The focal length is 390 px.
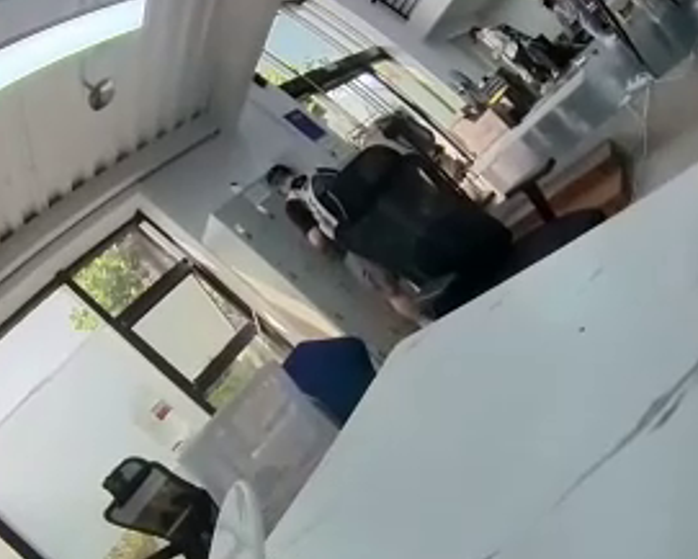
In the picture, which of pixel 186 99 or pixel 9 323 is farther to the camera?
pixel 186 99

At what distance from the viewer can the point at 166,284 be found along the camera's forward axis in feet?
10.220

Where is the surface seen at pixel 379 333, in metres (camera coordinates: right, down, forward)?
(0.244, 0.407, 3.011)

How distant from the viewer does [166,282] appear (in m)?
3.124

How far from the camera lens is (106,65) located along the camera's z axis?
2226 mm

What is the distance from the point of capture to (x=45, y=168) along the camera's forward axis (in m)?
2.268

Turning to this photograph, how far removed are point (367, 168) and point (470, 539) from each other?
147.6 centimetres

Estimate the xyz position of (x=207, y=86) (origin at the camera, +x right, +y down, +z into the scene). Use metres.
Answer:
(-1.253, -1.893, 3.505)

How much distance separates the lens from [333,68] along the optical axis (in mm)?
5479

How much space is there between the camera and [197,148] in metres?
3.607

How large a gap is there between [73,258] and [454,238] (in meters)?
2.925

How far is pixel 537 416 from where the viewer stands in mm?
269

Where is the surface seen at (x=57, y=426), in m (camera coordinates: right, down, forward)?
(-2.119, 1.000, 2.185)

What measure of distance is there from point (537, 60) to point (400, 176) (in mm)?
6207

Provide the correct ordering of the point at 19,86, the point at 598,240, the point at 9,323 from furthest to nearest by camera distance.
the point at 9,323 → the point at 19,86 → the point at 598,240

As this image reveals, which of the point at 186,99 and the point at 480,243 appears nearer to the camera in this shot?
the point at 480,243

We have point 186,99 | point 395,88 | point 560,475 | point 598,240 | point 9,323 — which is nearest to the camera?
point 560,475

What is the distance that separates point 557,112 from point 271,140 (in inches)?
130.43

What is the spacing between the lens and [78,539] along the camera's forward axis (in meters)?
1.871

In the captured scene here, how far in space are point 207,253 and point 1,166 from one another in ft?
5.517

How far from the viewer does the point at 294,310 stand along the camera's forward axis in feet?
9.835

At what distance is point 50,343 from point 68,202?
115.2 cm
